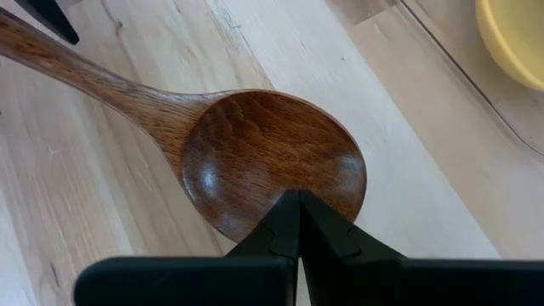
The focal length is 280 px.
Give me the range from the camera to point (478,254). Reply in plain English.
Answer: Point (478,254) sits about 4.2 inches away.
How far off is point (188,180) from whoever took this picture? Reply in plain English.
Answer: 3.8 inches or so.
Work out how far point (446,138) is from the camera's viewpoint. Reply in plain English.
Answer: 4.6 inches or so.
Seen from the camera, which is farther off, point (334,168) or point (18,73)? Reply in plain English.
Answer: That would be point (18,73).
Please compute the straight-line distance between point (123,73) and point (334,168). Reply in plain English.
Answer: Around 4.2 inches.
